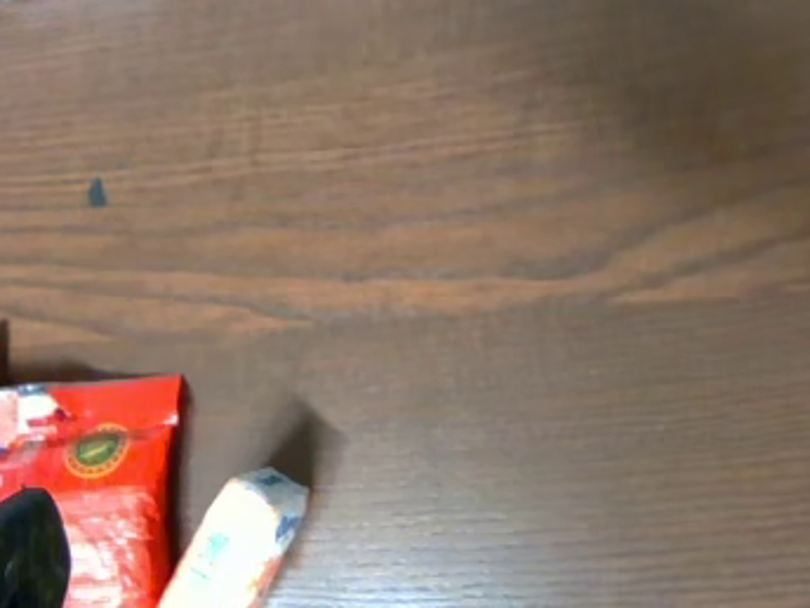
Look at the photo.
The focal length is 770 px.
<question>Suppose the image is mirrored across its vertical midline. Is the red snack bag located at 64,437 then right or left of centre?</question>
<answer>right</answer>
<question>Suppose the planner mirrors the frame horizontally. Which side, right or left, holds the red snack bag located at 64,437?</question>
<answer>right</answer>
